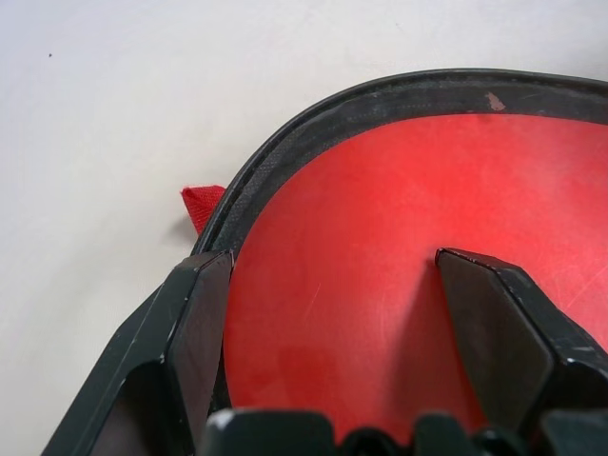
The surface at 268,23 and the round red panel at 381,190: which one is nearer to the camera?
The nearer one is the round red panel at 381,190.
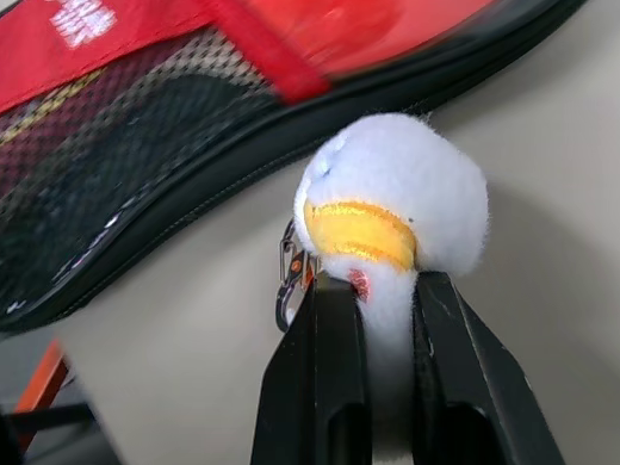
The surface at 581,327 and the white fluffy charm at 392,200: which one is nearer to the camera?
The nearer one is the white fluffy charm at 392,200.
